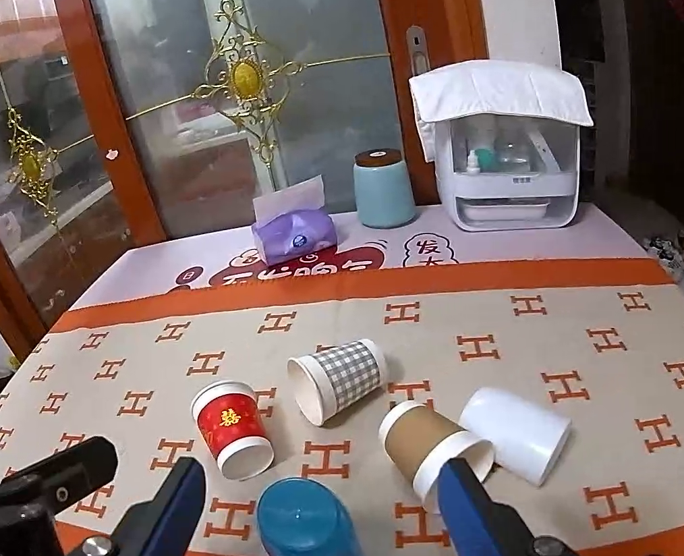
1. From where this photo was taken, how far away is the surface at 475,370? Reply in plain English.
The depth of the surface at 475,370 is 17.0 inches.
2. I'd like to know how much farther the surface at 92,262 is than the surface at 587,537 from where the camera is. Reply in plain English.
The front-to-back separation from the surface at 587,537 back to the surface at 92,262 is 38.7 inches.
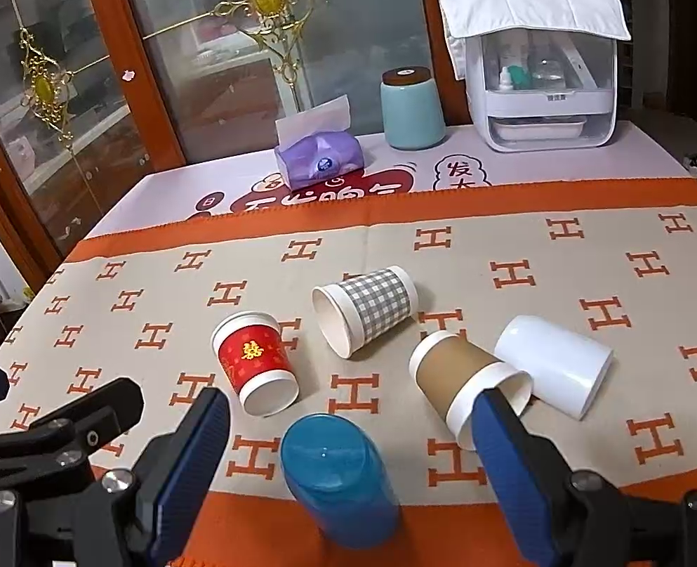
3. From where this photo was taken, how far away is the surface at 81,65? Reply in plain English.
The depth of the surface at 81,65 is 32.8 inches.
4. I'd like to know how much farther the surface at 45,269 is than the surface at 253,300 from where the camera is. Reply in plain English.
The front-to-back separation from the surface at 253,300 back to the surface at 45,269 is 29.6 inches.
